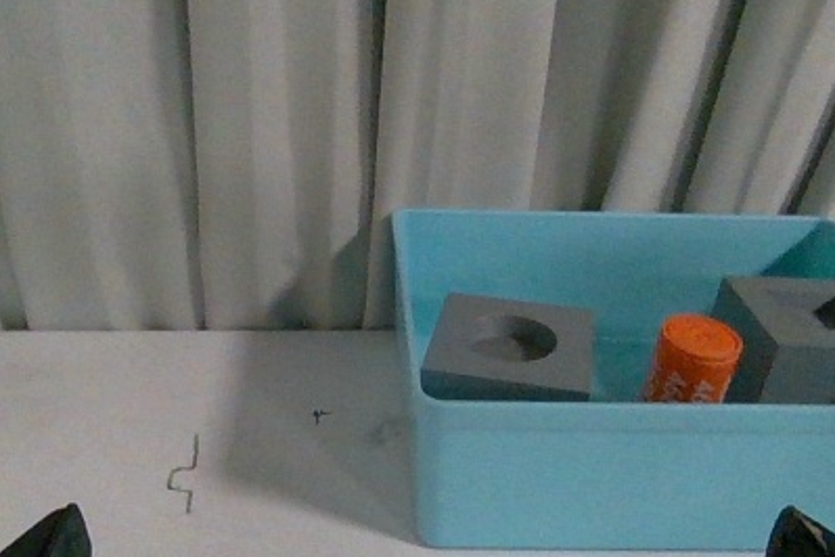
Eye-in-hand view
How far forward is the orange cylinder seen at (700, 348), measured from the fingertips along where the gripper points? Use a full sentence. The forward distance from the fingertips along the tool axis to the orange cylinder seen at (700, 348) is 307 mm.
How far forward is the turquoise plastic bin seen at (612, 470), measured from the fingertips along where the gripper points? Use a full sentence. The forward distance from the fingertips along the tool axis to the turquoise plastic bin seen at (612, 470) is 251 mm.
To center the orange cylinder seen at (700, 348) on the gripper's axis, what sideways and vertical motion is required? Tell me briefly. You'd move 188 mm right and 157 mm down.
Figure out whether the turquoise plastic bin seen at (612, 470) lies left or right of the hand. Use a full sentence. Compared with the jaws, the turquoise plastic bin seen at (612, 470) is off to the right.
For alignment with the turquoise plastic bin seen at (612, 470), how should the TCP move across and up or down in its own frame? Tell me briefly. Go 130 mm right and 195 mm down.
